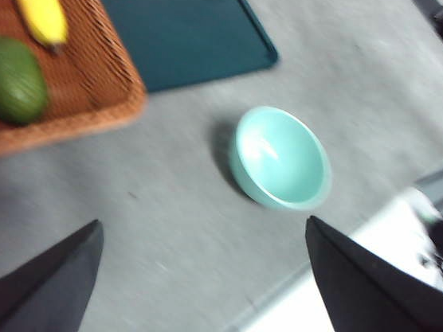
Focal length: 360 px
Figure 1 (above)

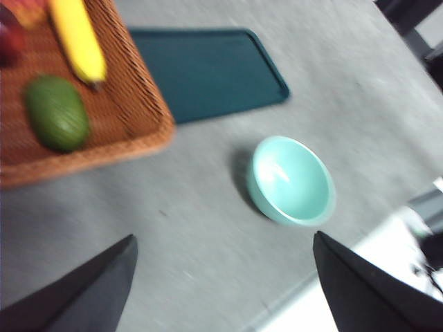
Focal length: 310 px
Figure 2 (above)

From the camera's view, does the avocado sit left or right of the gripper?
left
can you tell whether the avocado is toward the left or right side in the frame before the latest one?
left
